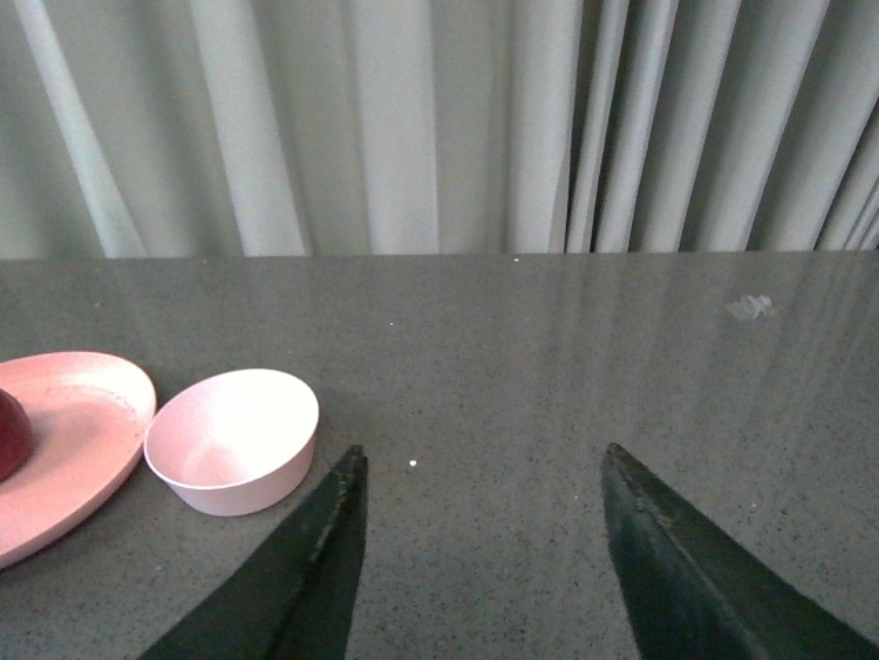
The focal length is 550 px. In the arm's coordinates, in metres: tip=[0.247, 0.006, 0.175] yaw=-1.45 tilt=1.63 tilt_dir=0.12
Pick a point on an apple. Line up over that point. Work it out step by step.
Apple: at (17, 433)
Going straight down, the gripper lands: below the image
Offset right in the image ≈ -0.328 m
Offset up in the image ≈ 0.248 m
Image right, in the arm's axes = (cos(yaw), sin(yaw)) = (cos(-1.45), sin(-1.45)) = (0.121, -0.993)
Image up, in the arm's axes = (-sin(yaw), cos(yaw)) = (0.993, 0.121)
Move = offset right * image right + offset up * image up = -0.328 * (0.121, -0.993) + 0.248 * (0.993, 0.121) = (0.207, 0.356) m
New position = tip + move = (0.247, 0.006) + (0.207, 0.356) = (0.454, 0.362) m
Distance to move = sqrt(0.207^2 + 0.356^2) = 0.412 m
Already lined up (within 0.02 m)? 0.412 >= 0.02, so no
